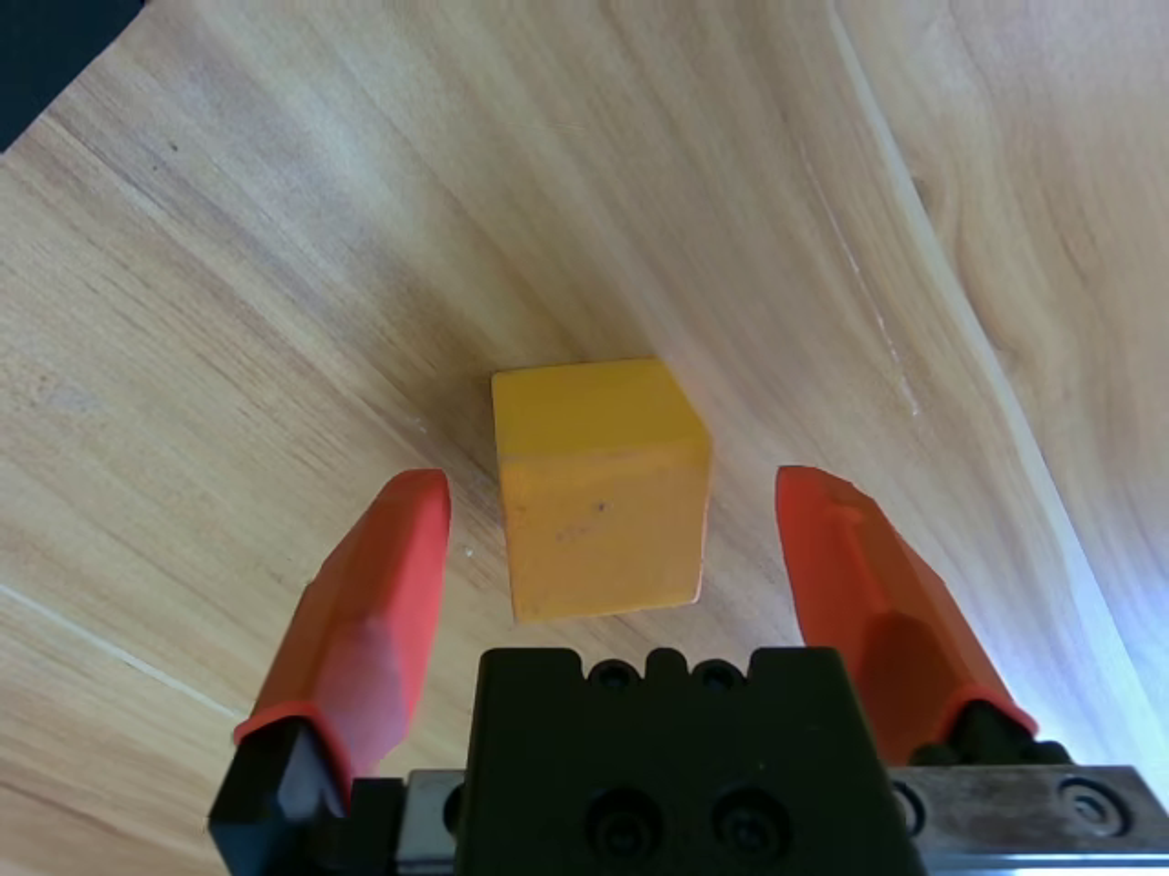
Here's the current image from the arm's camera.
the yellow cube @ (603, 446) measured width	4 cm.
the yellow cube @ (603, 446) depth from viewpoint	13 cm.
